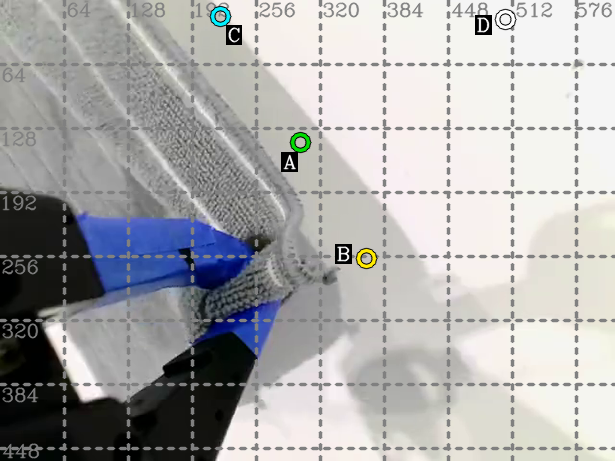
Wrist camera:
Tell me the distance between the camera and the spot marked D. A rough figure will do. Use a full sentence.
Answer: The camera sees the spot marked D at a depth of 6 inches.
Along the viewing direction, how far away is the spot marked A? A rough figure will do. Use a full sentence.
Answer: The spot marked A appears at a camera distance of 7 inches.
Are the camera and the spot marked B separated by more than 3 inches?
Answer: yep
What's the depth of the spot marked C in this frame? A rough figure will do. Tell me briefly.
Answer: The spot marked C sits 8 inches from the camera.
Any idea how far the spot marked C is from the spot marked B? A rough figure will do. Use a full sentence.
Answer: The real-world distance between the spot marked C and the spot marked B is approximately 5 inches.
